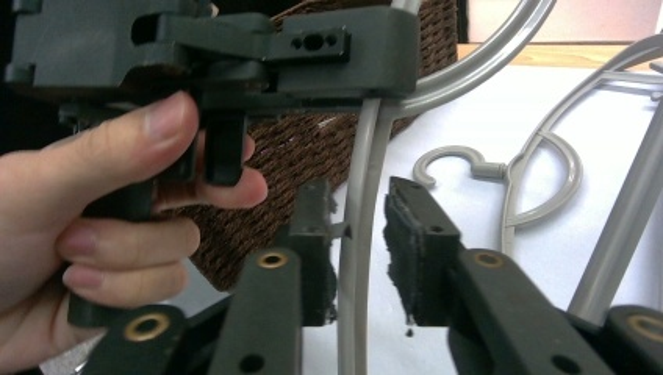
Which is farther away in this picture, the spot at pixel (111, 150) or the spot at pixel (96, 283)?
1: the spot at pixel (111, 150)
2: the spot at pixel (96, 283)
2
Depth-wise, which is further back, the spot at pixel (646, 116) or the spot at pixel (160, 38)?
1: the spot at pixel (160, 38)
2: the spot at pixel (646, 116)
2
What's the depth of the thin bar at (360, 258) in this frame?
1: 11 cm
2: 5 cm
1
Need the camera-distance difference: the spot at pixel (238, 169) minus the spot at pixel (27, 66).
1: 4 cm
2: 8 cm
1
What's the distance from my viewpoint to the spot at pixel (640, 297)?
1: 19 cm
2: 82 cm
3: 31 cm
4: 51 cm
1
